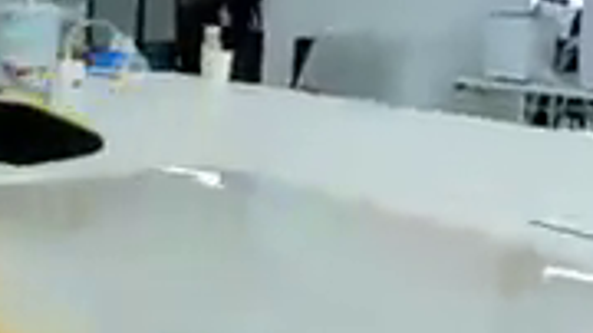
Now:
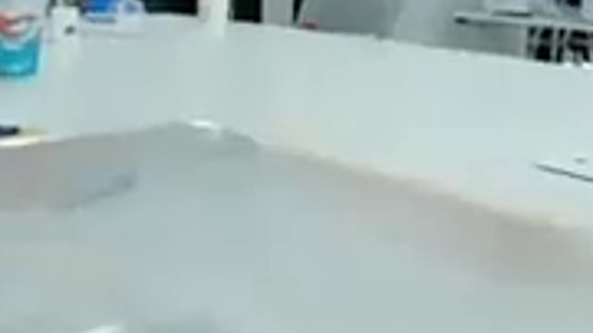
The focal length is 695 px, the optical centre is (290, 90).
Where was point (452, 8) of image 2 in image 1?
[452, 74]
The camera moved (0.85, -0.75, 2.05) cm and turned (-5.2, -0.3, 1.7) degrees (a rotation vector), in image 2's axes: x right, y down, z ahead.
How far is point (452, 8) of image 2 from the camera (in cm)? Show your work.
Same point in image 1: (452, 74)
Lens distortion: small
Corrected for the turn = (452, 74) rotated by (5.2, 0.3, -1.7) degrees = (455, 6)
Parallax in x = 455 - 452 = 3 px, too small to triangulate
Depth by eye ~ 307.1 cm
